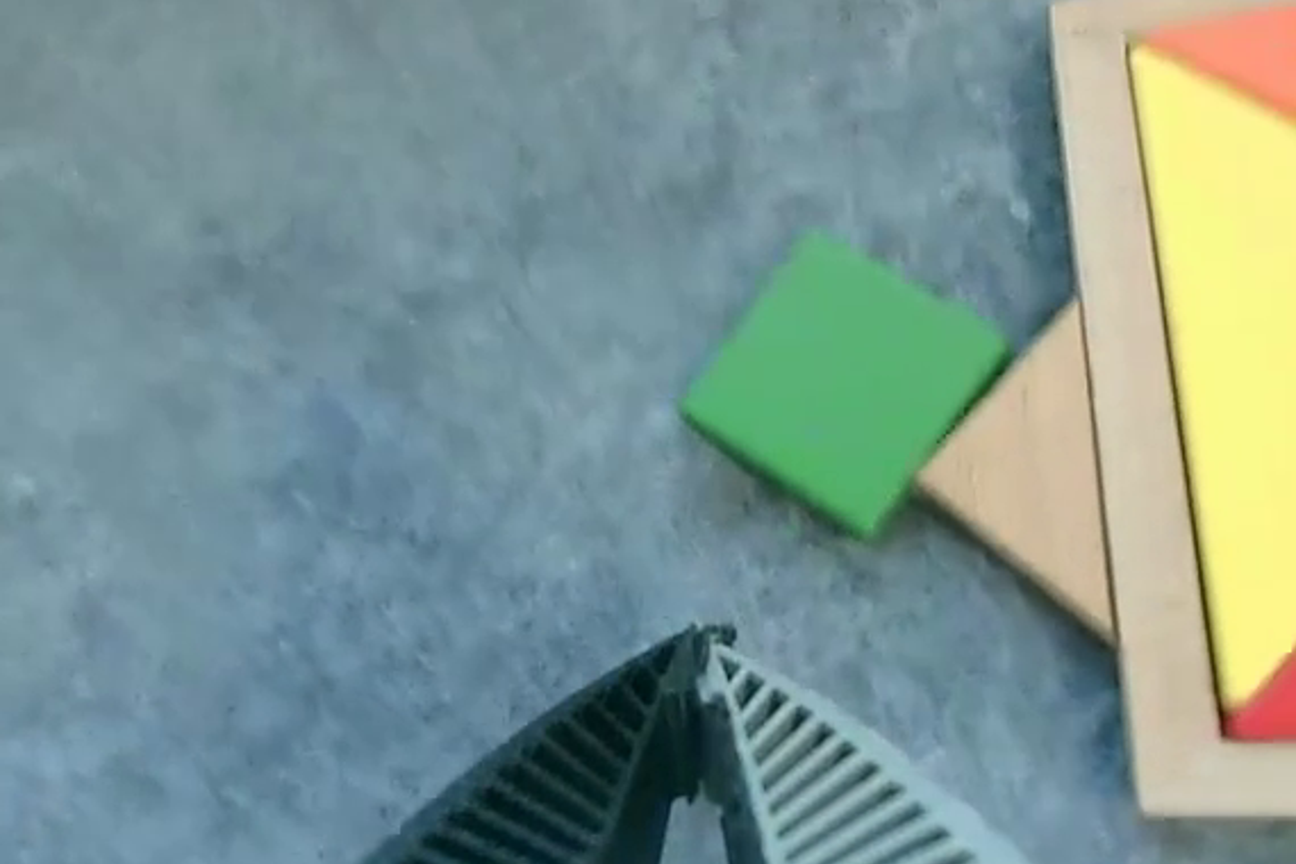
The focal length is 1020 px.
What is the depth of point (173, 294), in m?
0.209
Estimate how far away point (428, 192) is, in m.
0.197
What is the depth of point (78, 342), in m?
0.213
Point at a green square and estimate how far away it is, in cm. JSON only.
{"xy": [842, 376], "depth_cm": 15.2}
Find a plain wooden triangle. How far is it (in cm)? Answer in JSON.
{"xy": [1035, 476], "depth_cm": 14.2}
